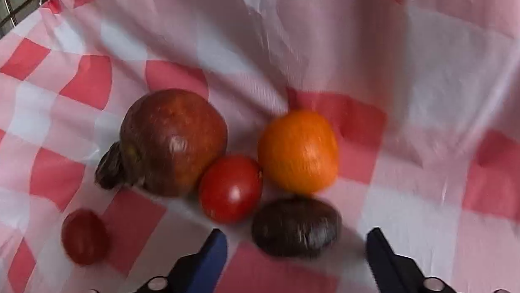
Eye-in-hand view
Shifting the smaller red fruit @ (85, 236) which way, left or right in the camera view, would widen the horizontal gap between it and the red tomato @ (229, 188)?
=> left
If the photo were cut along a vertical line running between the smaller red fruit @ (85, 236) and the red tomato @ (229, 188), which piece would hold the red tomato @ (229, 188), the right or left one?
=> right
